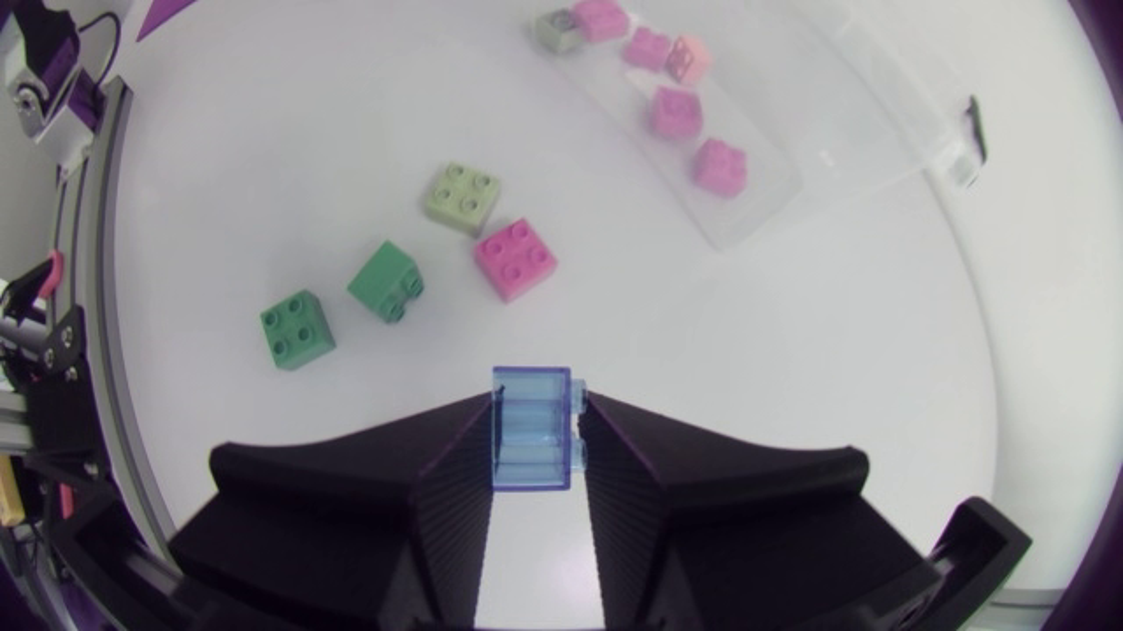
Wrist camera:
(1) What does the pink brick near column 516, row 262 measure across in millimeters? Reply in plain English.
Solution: To grasp the pink brick near column 516, row 262, the gripper must open about 33mm.
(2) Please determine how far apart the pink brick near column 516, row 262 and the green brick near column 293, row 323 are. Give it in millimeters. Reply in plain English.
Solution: Measured point to point, the pink brick near column 516, row 262 and the green brick near column 293, row 323 are 120mm apart.
